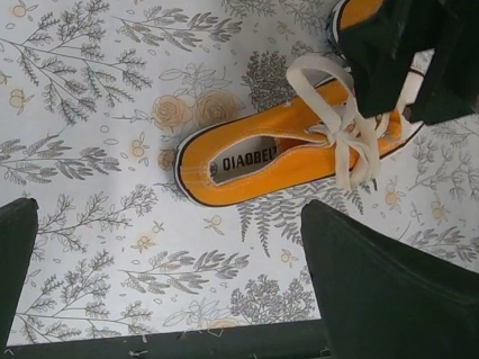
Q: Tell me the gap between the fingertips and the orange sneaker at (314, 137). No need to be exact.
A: 20 centimeters
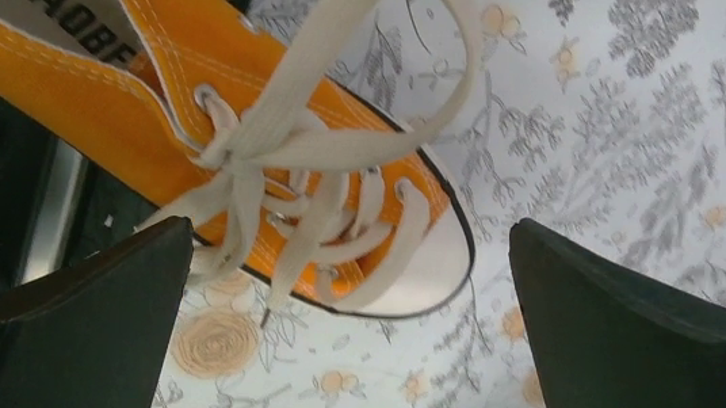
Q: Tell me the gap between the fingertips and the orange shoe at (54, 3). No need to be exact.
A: 11 centimeters
